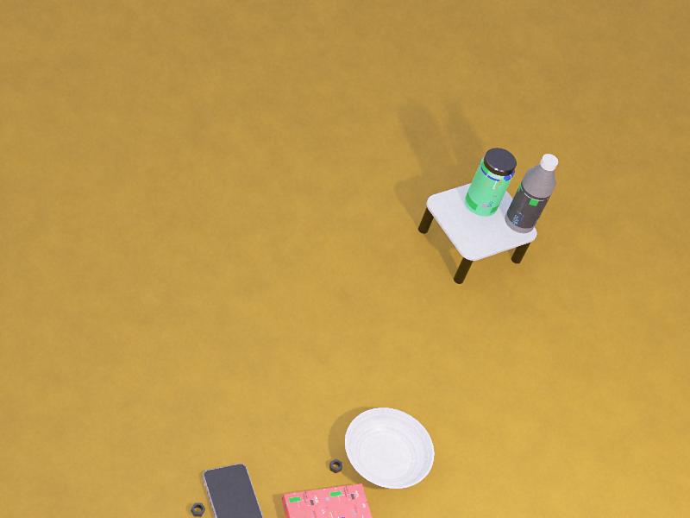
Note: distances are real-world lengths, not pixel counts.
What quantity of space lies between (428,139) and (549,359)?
56.6 centimetres

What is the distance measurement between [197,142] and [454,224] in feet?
1.75

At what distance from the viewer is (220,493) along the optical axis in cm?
200.4

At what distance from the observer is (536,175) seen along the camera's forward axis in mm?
2300

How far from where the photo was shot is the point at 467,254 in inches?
91.90

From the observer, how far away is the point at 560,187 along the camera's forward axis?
8.604 ft

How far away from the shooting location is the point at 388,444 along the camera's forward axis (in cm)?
213.5

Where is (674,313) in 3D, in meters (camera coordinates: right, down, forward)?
(0.649, 0.108, 2.471)

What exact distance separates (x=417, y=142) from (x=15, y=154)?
813 mm

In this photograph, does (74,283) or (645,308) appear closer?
(74,283)

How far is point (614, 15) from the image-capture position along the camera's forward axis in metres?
3.04

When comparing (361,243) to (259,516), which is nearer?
(259,516)

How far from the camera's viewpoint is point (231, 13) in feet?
8.99

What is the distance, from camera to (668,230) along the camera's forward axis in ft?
8.58

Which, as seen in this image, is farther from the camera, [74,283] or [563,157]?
[563,157]

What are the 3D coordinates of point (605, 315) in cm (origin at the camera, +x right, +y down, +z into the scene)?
(50.2, 10.9, 242.8)

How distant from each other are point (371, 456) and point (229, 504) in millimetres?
262
